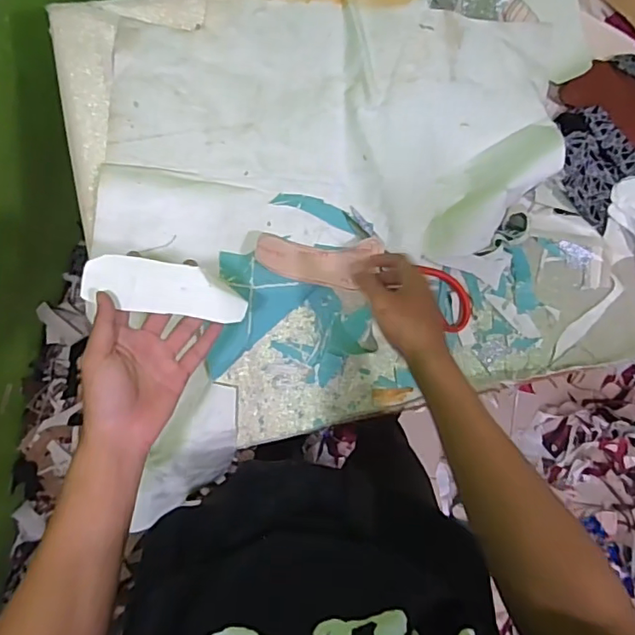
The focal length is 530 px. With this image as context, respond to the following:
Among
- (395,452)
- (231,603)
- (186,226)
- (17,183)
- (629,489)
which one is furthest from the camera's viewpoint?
(629,489)

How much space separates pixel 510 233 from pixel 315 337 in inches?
11.40

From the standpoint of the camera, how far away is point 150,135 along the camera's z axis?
26.54 inches

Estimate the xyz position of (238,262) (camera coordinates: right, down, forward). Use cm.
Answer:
(-10.2, -7.1, 68.2)

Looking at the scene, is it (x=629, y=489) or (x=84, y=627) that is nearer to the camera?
(x=84, y=627)

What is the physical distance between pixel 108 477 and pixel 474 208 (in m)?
0.524

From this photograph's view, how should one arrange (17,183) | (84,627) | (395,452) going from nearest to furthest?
1. (84,627)
2. (395,452)
3. (17,183)

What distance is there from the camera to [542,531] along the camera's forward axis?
409 millimetres

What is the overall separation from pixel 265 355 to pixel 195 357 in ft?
0.608

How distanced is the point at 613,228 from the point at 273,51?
52.7cm

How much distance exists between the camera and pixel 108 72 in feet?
2.191

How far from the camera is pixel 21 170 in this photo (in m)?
0.993

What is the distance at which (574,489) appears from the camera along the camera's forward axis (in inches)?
58.59

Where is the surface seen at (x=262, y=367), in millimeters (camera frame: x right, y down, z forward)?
(-70, 64, 694)

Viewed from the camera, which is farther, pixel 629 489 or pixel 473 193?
pixel 629 489

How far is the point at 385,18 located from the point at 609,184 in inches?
14.82

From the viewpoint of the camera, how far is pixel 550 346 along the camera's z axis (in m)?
0.720

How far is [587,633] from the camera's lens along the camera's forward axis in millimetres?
379

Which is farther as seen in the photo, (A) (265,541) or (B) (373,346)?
(B) (373,346)

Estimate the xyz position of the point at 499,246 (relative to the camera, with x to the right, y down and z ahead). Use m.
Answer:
(0.237, -0.093, 0.686)

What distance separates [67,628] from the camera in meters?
0.388

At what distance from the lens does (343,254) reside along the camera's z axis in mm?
683
